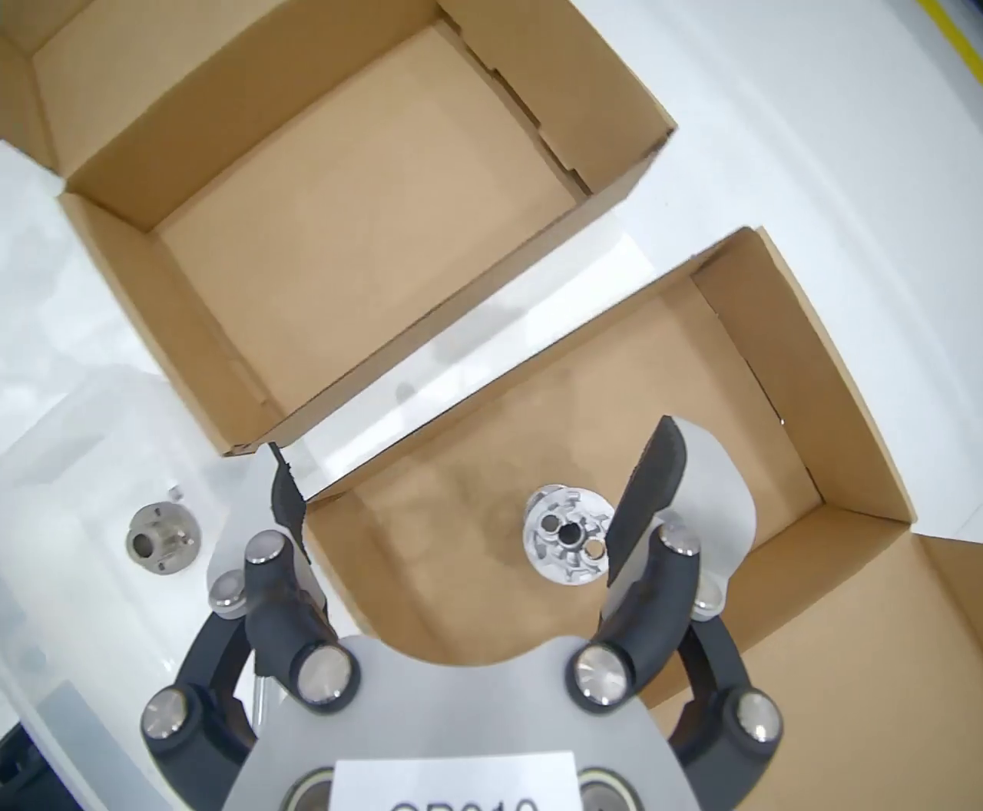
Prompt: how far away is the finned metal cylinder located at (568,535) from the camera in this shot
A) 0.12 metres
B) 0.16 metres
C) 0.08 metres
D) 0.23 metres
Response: D) 0.23 metres

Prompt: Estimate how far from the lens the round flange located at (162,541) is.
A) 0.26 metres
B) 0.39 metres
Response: A) 0.26 metres

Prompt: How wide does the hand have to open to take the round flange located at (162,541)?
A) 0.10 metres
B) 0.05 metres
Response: B) 0.05 metres

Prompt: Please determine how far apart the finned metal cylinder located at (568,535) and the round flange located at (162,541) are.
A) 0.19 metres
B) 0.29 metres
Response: B) 0.29 metres

